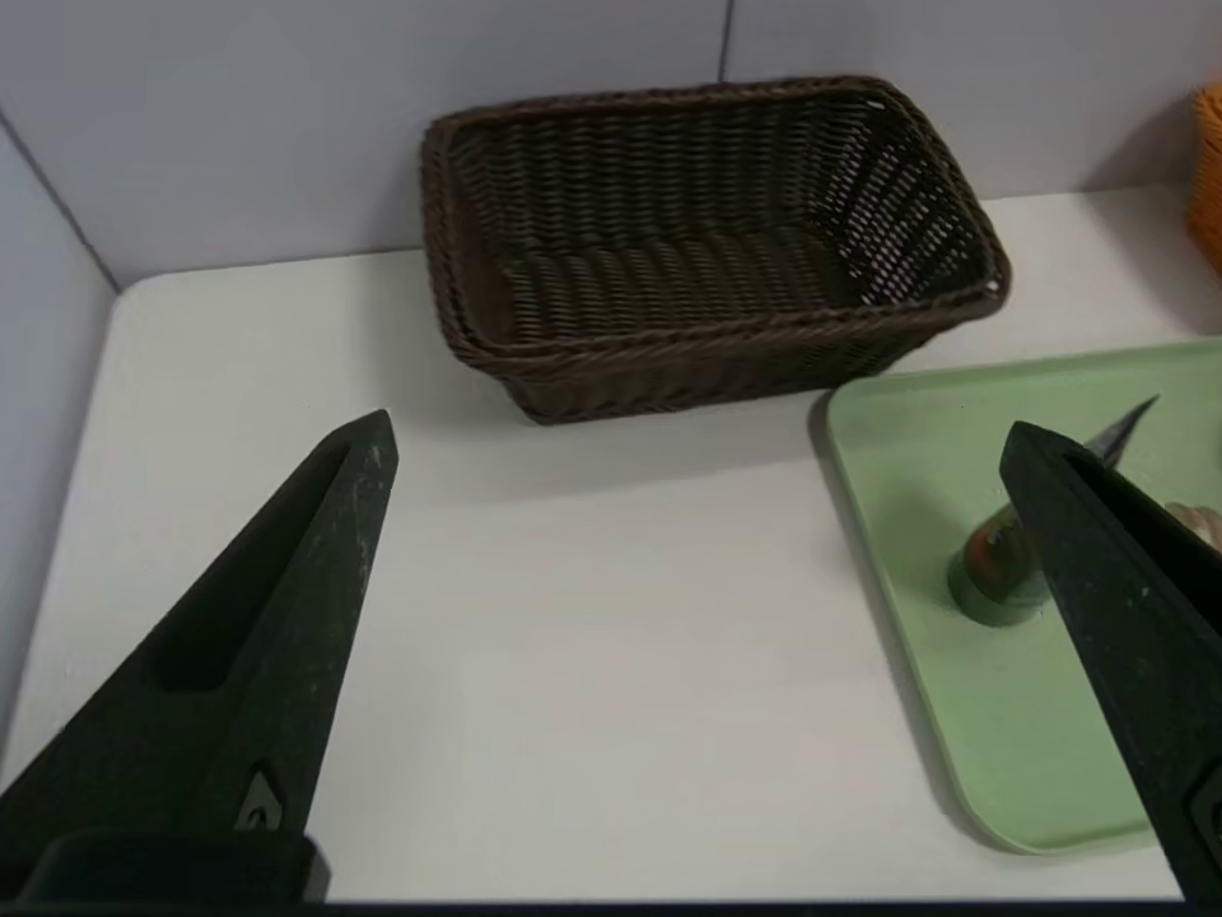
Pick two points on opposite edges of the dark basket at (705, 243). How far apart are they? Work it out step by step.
Physical size ~ 29.8 cm
Opposite edges: (430, 274), (983, 213)
Size in the image = sqrt((983 - 430)**2 + (274 - 213)**2) = 556 px
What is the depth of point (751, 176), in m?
0.54
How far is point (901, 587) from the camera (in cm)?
42.8
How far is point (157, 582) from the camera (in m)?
0.42
